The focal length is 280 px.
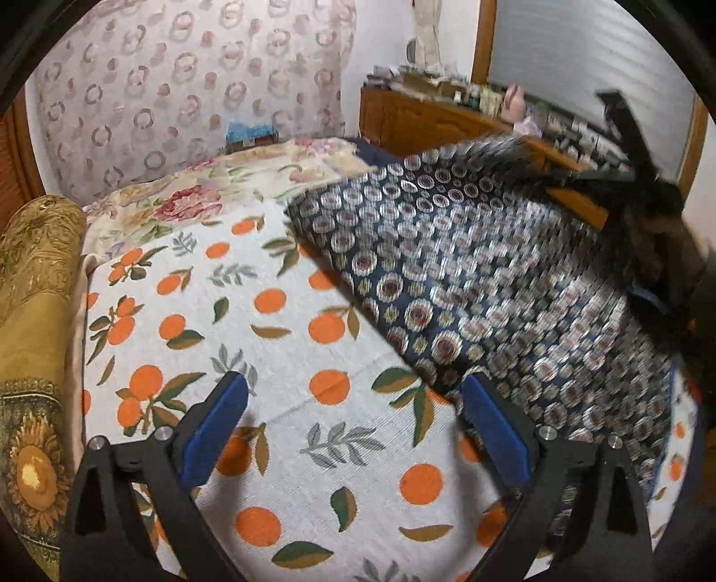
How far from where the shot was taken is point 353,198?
0.727ft

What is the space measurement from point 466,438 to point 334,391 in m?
0.07

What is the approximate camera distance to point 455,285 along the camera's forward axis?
0.583 feet

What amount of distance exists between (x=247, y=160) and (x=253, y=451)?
3.987 ft

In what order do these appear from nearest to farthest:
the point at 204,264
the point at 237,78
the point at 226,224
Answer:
the point at 204,264
the point at 226,224
the point at 237,78

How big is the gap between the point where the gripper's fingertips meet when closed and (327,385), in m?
0.02

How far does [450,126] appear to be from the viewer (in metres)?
1.26

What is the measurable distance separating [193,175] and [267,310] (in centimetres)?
113.2

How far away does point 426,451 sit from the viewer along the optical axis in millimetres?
117

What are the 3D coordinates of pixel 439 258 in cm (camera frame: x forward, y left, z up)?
(19.5, -6.1, 2.9)

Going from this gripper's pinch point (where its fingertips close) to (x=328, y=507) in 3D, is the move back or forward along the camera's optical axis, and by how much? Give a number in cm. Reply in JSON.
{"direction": "back", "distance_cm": 3.3}

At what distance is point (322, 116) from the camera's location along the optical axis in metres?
1.72

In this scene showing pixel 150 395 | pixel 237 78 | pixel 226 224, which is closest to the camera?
pixel 150 395

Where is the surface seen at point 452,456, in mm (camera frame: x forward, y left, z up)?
(115, -48, -79)

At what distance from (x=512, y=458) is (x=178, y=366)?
0.17 metres

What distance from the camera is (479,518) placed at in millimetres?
91

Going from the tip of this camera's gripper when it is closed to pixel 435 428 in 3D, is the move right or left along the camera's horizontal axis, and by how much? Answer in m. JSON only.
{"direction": "right", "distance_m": 0.041}

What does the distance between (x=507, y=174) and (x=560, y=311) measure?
0.17 metres

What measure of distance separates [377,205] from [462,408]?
0.17 meters

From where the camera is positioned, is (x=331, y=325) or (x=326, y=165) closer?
(x=331, y=325)

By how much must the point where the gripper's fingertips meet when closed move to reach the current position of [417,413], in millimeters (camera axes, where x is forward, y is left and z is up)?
(0, -32, -25)

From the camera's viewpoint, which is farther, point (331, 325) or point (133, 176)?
point (133, 176)

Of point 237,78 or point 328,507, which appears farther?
point 237,78

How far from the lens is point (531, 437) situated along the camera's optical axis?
65 mm

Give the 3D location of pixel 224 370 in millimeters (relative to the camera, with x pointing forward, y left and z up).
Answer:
(138, 73, -41)

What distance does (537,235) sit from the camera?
22.9 cm

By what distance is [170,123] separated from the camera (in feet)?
3.92
